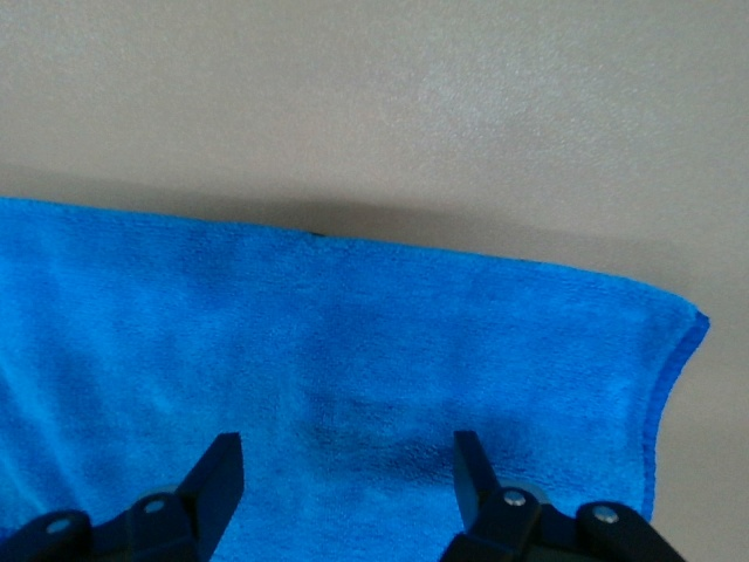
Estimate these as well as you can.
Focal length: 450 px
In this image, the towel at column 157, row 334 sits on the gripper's left.
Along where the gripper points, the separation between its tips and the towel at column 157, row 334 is 0.7 centimeters.
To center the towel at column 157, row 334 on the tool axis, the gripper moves 7.0 centimeters left and 4.0 centimeters up.
